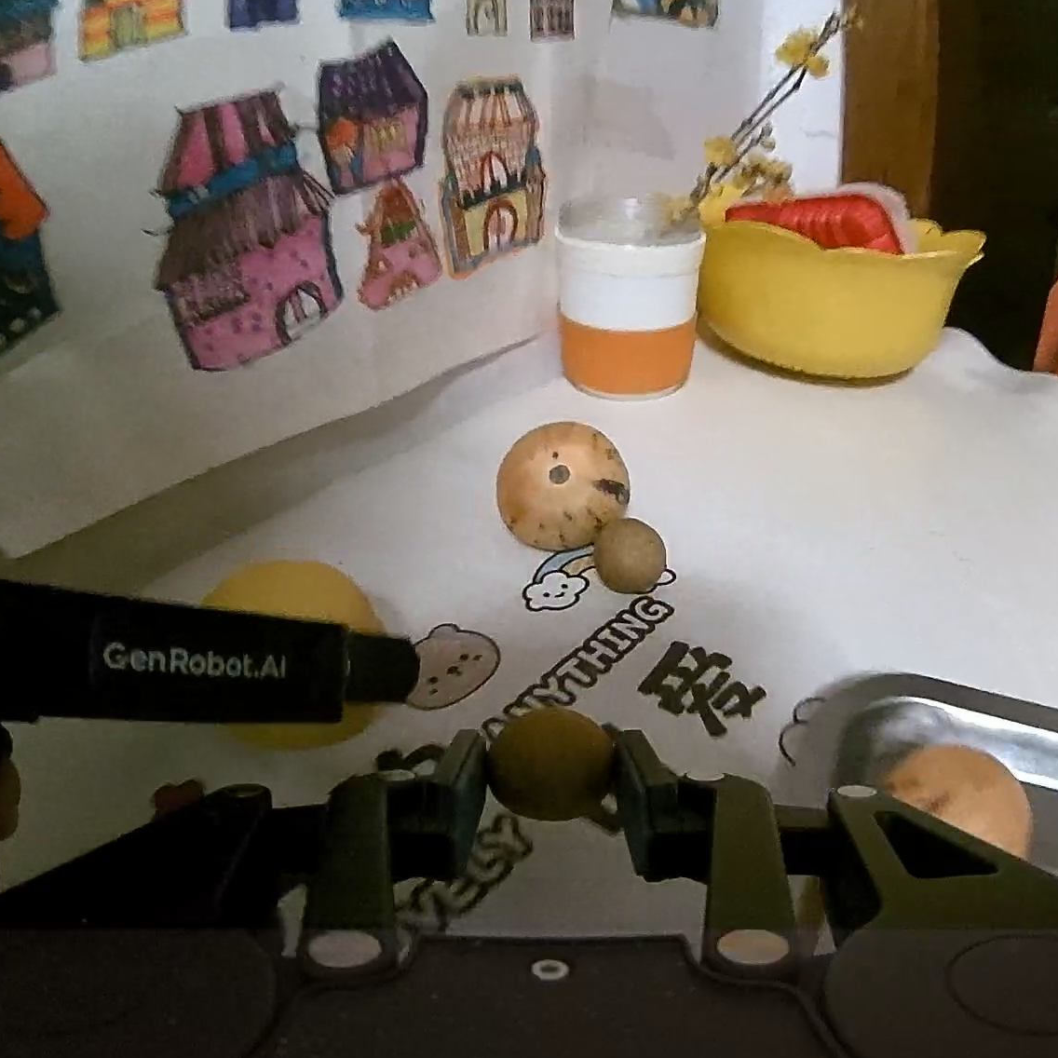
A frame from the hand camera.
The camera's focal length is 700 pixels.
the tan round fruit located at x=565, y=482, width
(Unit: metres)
Maybe 0.051 metres.
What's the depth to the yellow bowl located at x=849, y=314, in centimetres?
Roughly 35.1 centimetres from the viewpoint.
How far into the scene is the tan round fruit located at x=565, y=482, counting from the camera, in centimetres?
Close to 25.8 centimetres.
